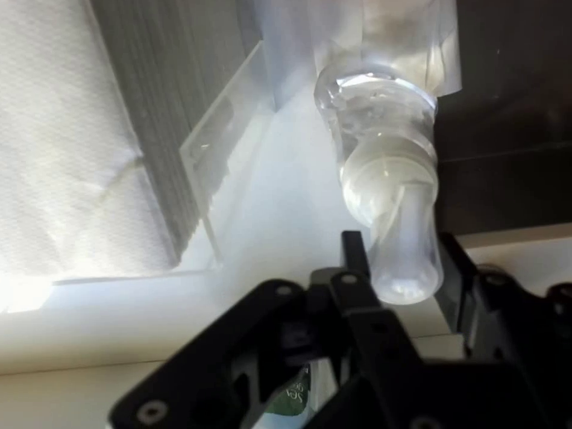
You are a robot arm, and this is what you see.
Guess how far point (360,270) is from the lens. Use inches. Roughly is fine. Use a full sentence.
Answer: Point (360,270) lies at roughly 5 inches from the camera.
How far does point (436,326) lie from the point of view of this shot, in inches? Roughly is fine. Use a full sentence.
Answer: The distance between the lens and point (436,326) is 16 inches.
Tell me how far into the scene point (255,64) sits, measured from the camera. Use inches. Roughly is fine. Use a full sentence.
Answer: The range from the camera to point (255,64) is 10 inches.
the camera and point (325,279) less than 10 inches apart? True or false?
Answer: true
What distance separates point (79,385) from the camera, in inches? Roughly is fine. Use a full sentence.
Answer: In camera coordinates, point (79,385) has a depth of 17 inches.
Find which of point (239,197) and point (202,46) lies farther from the camera. Use a full sentence.
Answer: Of point (239,197) and point (202,46), the more distant from the viewpoint is point (239,197).
